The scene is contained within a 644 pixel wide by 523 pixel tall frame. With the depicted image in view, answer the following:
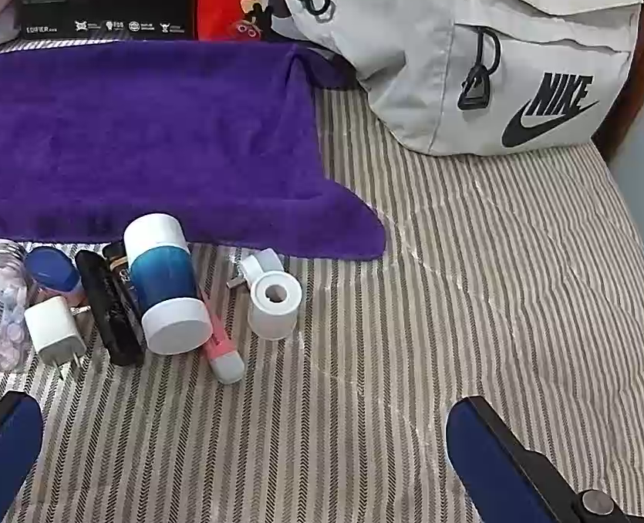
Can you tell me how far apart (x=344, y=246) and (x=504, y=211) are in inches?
6.33

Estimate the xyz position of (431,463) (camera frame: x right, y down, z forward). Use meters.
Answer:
(0.065, 0.113, 0.247)

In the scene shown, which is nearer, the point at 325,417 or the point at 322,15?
the point at 325,417

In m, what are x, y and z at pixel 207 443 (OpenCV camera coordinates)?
(-0.058, 0.095, 0.230)

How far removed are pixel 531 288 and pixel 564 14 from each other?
25.5cm

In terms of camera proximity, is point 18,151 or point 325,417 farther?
point 18,151

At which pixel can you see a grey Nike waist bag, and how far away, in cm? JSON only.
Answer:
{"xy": [483, 52], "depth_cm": 32.3}

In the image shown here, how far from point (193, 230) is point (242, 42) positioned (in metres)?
0.211

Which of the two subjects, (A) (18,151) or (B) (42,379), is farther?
(A) (18,151)

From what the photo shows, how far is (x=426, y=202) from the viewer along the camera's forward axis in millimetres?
369

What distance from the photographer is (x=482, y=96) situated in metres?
0.345

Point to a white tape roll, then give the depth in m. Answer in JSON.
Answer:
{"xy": [275, 301], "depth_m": 0.272}

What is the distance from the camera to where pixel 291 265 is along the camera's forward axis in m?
0.307

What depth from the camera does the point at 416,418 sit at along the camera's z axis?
0.263m

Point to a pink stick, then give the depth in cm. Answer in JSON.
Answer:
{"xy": [220, 349], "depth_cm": 25.3}

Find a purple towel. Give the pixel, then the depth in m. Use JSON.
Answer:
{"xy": [119, 136], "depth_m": 0.348}

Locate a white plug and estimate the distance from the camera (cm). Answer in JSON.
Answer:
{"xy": [50, 326], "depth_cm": 22.6}

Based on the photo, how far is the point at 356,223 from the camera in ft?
1.021

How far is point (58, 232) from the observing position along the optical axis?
0.274 metres

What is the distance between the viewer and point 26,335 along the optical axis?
0.775 ft

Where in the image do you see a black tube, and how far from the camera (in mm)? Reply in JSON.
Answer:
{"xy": [109, 301], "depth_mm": 250}

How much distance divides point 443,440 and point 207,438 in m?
0.134

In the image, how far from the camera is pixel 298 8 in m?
0.370
